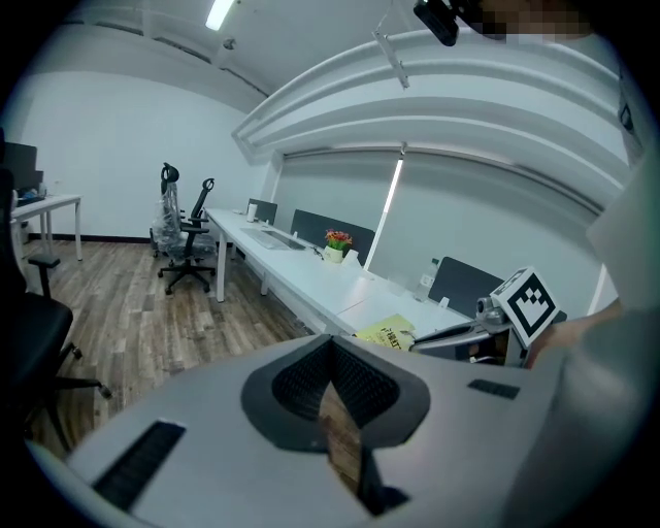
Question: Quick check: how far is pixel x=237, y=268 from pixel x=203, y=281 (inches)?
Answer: Looks like 28.7 inches.

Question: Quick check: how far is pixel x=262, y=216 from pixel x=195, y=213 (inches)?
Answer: Looks like 38.6 inches.

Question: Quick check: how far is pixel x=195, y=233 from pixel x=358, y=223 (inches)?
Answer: Looks like 56.2 inches.

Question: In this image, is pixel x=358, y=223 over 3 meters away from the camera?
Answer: no

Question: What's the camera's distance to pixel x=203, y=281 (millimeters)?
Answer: Roughly 1327 millimeters from the viewpoint.

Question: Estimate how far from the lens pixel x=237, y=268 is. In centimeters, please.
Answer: 205.0 centimeters or so.

